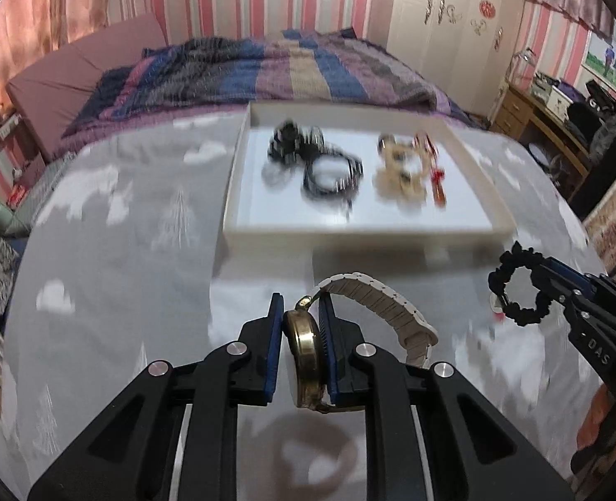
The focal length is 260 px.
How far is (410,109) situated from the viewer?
98.4 cm

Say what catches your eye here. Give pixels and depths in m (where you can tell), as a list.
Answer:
- shallow white tray (363, 237): 0.223 m
- counter (134, 263): 0.209 m
- gold-cased watch (306, 359): 0.093 m
- beige beaded bracelet (399, 172)
- bed (259, 68): 1.087 m

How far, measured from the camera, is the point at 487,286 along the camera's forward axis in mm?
228

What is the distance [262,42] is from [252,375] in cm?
222.0

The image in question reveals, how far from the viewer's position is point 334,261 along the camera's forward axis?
0.23 m

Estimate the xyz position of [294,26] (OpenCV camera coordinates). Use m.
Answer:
(-0.120, -2.300, 1.894)

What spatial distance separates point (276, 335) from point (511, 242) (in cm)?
34.1

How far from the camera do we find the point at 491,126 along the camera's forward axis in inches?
72.08

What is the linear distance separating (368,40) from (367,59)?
1.01m

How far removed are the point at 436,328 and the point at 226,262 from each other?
19.7 centimetres

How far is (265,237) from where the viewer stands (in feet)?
0.70

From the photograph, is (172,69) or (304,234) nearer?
(304,234)

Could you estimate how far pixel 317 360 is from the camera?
9.3 centimetres

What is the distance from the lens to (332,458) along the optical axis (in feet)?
0.46

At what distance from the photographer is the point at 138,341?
0.17m

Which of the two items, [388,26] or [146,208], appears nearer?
[146,208]

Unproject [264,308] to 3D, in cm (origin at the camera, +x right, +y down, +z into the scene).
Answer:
(-3.5, 4.7, 20.2)

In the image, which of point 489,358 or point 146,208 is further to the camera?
point 146,208
